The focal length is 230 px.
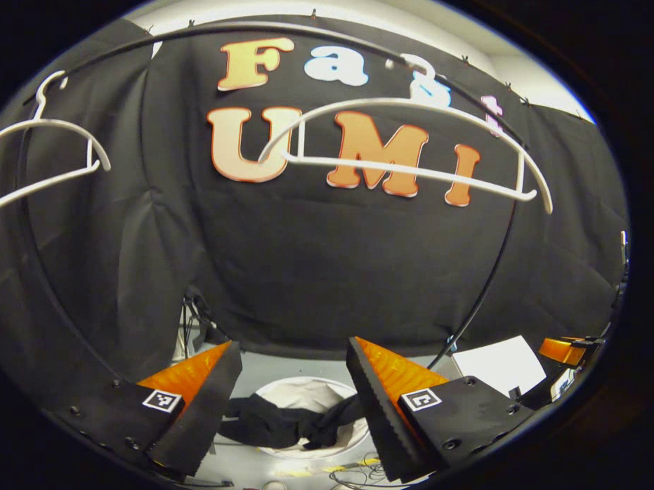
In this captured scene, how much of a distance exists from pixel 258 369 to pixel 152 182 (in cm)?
113.9

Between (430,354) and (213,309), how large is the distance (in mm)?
1467

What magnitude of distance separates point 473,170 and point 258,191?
2.880ft

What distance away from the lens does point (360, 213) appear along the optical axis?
811mm

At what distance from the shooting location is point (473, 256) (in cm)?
94.0

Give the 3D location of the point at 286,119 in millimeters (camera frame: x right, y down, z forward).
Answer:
(-117, -478, 636)

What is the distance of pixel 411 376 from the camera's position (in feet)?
0.30

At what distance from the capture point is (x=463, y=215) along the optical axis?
83.8 cm

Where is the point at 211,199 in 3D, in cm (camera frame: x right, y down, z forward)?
(-43.0, -19.7, 74.8)

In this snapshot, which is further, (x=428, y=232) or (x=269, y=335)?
(x=269, y=335)

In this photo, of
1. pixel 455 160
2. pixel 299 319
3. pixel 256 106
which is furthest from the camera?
pixel 299 319

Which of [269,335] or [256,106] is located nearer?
[256,106]

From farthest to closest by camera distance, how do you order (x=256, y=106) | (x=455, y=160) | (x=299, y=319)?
(x=299, y=319) → (x=455, y=160) → (x=256, y=106)

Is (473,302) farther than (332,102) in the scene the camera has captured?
Yes

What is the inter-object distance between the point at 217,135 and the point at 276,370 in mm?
1286

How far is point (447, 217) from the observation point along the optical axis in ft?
2.75

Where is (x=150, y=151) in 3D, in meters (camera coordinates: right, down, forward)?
(-0.608, -0.385, 0.548)

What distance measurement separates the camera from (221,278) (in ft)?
3.01

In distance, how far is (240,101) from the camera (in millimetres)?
587

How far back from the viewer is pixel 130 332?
20.85 inches

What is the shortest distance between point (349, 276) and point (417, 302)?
0.43 meters

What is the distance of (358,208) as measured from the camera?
0.80 metres

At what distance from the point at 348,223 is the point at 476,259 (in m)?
0.71
